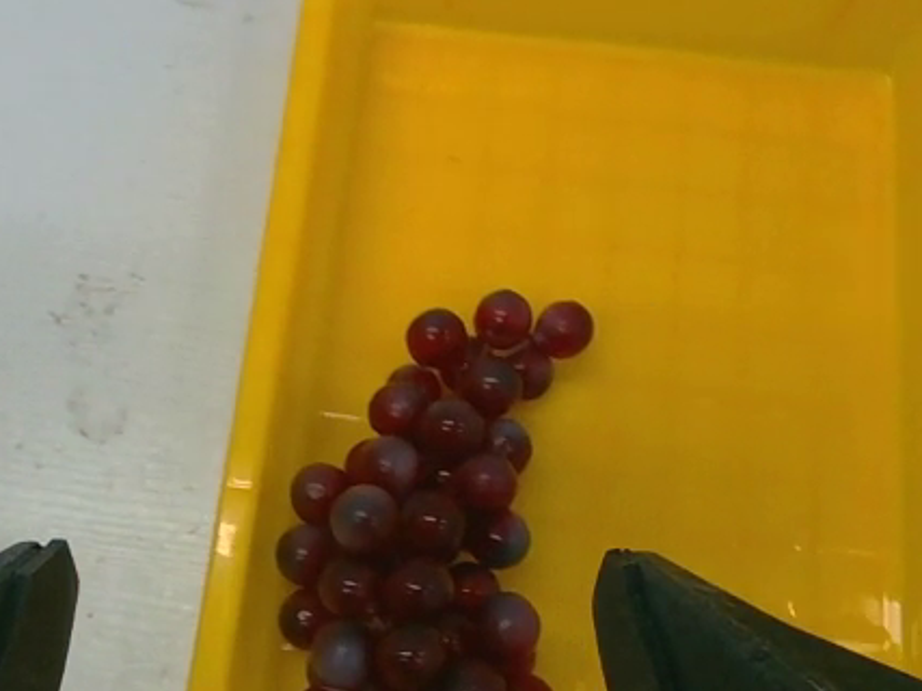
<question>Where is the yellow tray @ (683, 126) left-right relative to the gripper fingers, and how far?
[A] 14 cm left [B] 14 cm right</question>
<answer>B</answer>
